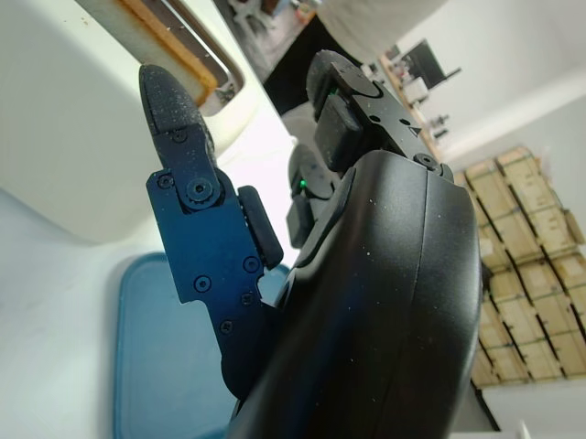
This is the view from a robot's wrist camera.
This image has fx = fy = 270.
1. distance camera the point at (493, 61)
About 2641 mm
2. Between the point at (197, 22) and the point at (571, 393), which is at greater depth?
The point at (571, 393)
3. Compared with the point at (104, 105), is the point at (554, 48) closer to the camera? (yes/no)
No
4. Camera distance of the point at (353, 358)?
About 52 mm
